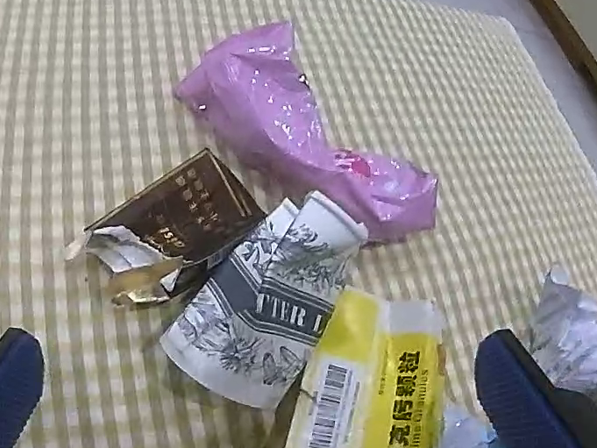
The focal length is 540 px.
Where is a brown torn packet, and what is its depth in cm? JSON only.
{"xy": [186, 211], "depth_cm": 23.4}
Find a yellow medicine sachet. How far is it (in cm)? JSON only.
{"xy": [359, 437], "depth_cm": 19.2}
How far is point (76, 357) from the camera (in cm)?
20.5
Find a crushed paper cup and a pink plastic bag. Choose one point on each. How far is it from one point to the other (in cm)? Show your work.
Crushed paper cup: pixel (260, 308), depth ≈ 17.2 cm
Pink plastic bag: pixel (304, 124), depth ≈ 25.8 cm
Difference in the image plane ≈ 7.2 cm
Depth difference = 25.8 − 17.2 = 8.6 cm
Distance = √(difference in the image plane² + depth difference²) = √(7.2² + 8.6²) = 11.2 cm
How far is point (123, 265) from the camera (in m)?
0.215
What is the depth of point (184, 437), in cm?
20.0
